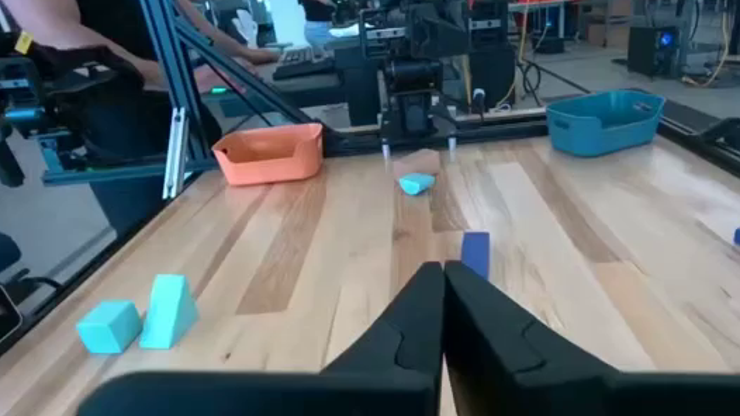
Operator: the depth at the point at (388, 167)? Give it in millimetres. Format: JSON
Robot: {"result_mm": 682}
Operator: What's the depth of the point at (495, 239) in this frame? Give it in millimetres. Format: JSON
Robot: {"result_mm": 452}
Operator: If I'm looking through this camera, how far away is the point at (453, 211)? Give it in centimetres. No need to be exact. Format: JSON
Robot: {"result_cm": 52}
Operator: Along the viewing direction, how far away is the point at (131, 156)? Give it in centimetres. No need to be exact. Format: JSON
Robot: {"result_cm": 81}
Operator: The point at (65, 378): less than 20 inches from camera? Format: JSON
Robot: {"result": true}
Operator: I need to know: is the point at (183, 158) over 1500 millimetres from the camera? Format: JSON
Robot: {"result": false}
